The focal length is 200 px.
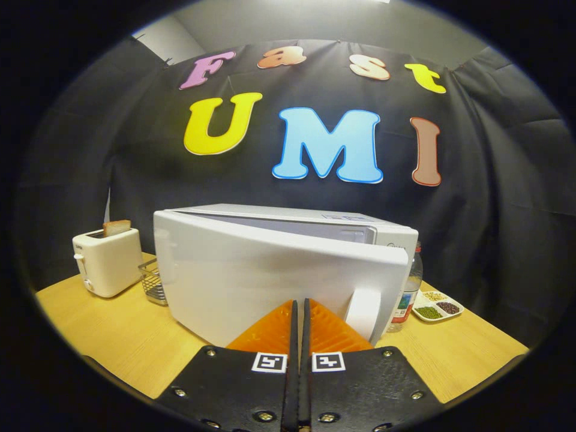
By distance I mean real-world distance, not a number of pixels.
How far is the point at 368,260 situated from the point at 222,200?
0.579 meters

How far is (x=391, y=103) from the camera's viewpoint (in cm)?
55.1

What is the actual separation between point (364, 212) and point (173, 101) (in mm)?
990

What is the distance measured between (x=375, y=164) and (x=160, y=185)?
0.781 m

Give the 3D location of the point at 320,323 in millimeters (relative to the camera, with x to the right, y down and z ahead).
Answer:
(19, 76, 104)

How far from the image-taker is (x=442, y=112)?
52.6 cm

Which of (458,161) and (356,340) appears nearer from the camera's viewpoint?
(356,340)

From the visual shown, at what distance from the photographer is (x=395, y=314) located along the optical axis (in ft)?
0.906

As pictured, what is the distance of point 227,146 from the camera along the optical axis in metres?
0.609

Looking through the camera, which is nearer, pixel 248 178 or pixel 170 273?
pixel 170 273

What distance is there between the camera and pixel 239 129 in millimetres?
605

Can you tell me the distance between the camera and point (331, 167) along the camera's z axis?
1.867 feet

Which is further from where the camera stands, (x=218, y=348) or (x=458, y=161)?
(x=458, y=161)

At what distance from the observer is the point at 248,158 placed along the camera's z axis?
60.6 centimetres

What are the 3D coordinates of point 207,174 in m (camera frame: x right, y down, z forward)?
(-0.279, -0.163, 0.626)

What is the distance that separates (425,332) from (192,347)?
44.2 centimetres

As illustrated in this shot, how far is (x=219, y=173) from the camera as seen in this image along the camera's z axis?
62.1 centimetres

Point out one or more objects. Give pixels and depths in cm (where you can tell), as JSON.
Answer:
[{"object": "bread slice", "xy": [116, 228]}, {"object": "bottle", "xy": [410, 294], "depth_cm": 26.9}, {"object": "wooden desk", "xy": [113, 336]}, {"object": "white microwave", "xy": [389, 237], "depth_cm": 23.2}, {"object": "microwave door", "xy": [275, 282], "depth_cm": 15.2}, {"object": "wire basket", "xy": [153, 282]}]
